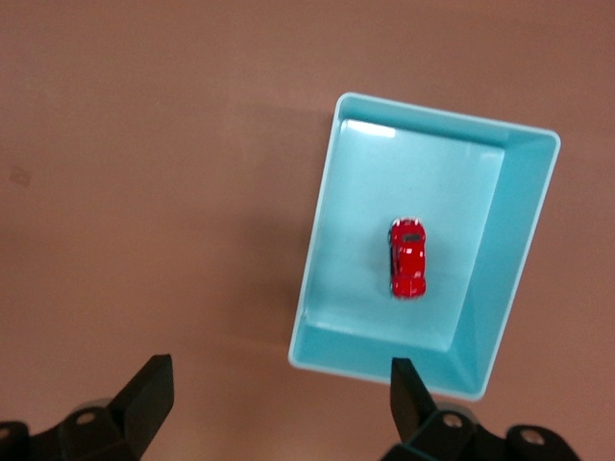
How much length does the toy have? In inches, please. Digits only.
4.1
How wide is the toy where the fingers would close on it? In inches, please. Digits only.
1.6
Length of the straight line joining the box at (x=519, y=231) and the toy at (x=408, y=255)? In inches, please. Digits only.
5.0
